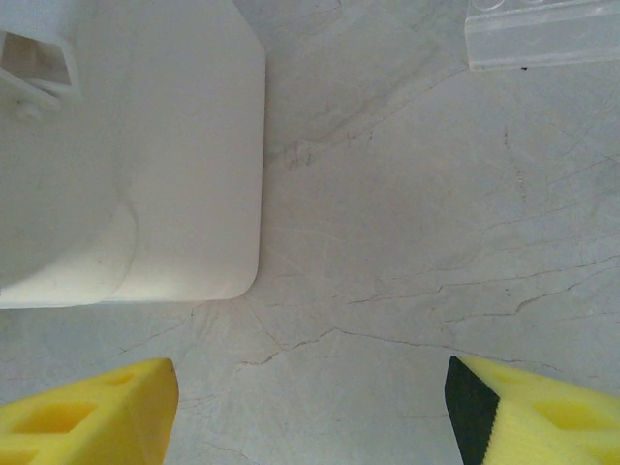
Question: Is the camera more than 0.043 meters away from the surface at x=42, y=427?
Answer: yes

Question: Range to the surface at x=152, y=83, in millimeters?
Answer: 155

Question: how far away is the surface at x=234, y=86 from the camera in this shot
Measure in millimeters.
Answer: 219

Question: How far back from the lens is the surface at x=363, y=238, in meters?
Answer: 0.215

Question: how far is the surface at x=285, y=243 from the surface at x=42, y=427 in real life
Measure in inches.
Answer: 6.9

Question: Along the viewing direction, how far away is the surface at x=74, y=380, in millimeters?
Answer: 298

